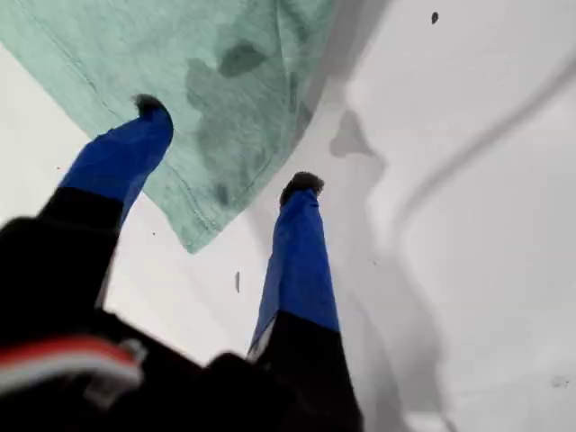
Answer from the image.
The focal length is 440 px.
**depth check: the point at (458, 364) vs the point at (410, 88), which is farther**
point at (458, 364)

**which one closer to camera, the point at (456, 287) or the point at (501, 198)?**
point at (501, 198)

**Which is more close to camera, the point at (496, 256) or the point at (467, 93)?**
point at (467, 93)

